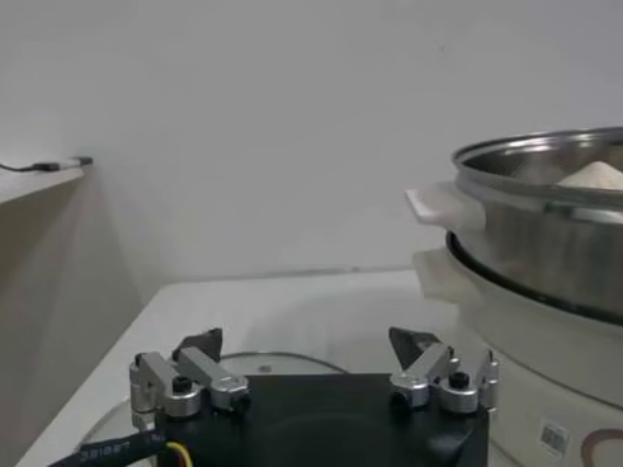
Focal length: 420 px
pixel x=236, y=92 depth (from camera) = 614 millimeters
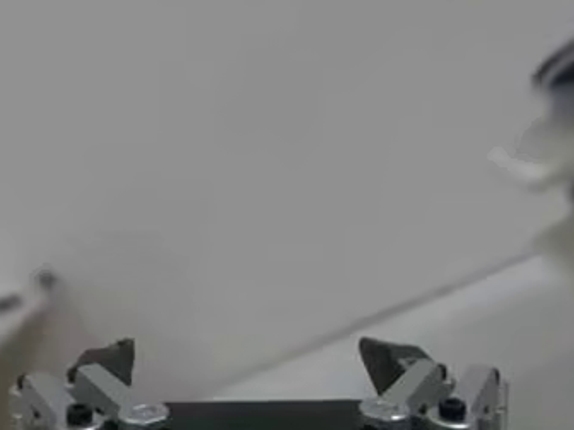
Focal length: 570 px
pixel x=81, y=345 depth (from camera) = 687 millimeters
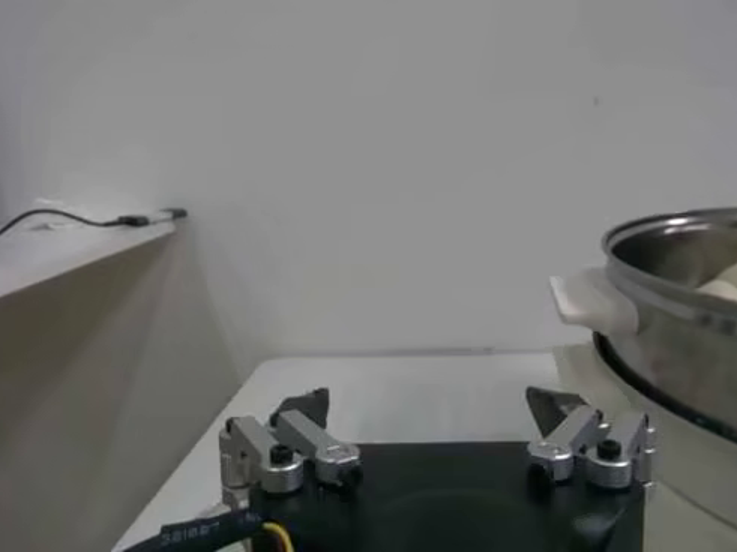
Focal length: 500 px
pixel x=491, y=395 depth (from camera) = 570 millimeters
